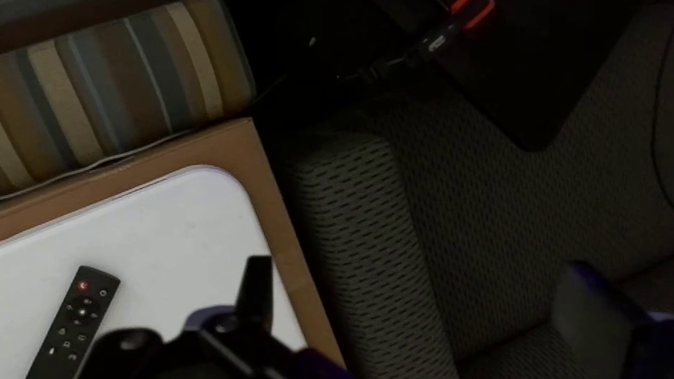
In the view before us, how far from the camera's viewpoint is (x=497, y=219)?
0.941 m

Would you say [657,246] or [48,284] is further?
[657,246]

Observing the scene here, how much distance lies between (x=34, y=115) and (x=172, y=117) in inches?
5.11

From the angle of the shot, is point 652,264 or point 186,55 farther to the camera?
point 652,264

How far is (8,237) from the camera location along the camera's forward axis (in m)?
0.476

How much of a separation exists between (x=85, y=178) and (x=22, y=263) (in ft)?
0.329

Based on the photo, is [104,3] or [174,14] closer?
[174,14]

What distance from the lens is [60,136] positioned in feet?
1.700

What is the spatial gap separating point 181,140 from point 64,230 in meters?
0.153

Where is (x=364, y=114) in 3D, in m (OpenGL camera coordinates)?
(0.042, 0.118, -0.837)

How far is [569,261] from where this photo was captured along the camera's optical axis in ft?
3.316

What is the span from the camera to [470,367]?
3.034ft

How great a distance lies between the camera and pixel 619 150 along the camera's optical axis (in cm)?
102.5

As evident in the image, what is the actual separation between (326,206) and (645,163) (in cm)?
75.3

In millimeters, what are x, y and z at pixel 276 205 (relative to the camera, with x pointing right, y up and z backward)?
(-68, -18, -581)

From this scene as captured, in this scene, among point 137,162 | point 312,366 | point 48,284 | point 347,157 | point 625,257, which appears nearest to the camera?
point 312,366

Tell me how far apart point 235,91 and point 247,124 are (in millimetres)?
43

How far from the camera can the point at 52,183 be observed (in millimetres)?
535

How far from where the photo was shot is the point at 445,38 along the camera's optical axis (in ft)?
1.661

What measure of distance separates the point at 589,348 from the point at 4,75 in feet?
1.780

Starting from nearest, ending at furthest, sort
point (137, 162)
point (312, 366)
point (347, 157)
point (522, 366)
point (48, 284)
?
point (312, 366) → point (48, 284) → point (137, 162) → point (347, 157) → point (522, 366)

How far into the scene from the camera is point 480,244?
0.934 metres

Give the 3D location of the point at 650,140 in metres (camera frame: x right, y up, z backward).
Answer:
(0.615, 0.095, -1.050)
